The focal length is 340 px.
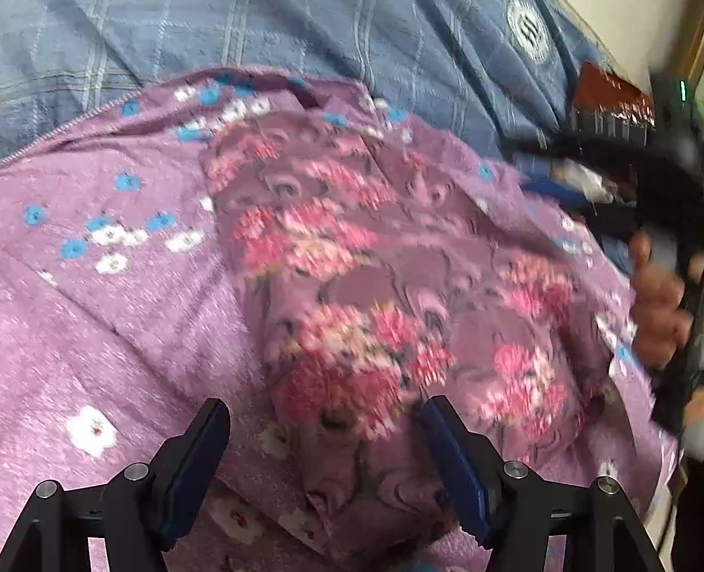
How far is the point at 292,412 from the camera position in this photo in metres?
0.116

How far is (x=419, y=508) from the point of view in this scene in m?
0.094

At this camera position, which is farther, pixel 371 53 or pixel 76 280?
pixel 371 53

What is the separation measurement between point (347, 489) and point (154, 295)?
13.0cm

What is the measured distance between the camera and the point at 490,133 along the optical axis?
0.452 meters

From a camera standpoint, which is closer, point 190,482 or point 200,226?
point 190,482

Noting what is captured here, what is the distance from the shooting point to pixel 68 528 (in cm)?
4.3

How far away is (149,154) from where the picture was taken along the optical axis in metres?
0.241

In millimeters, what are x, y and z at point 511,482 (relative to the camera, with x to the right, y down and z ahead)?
(39, 45, 66)

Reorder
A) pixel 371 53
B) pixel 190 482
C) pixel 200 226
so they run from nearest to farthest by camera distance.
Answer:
pixel 190 482 < pixel 200 226 < pixel 371 53

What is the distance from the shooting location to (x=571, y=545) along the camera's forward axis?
5.3cm

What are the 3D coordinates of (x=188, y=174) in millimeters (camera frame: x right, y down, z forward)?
(-122, -87, 233)

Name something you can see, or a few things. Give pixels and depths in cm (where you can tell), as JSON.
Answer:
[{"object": "checked bedcover", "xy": [211, 16]}, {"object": "folded garment", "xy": [377, 287]}, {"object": "flowered sheet", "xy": [44, 321], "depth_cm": 12.1}, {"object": "blue bed cover", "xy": [155, 44], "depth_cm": 23.0}]

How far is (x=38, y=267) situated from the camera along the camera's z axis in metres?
0.138

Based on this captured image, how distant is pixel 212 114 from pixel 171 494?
323 mm

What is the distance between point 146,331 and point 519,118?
22.93 inches

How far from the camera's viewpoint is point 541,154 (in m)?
0.216

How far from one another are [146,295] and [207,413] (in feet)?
0.305
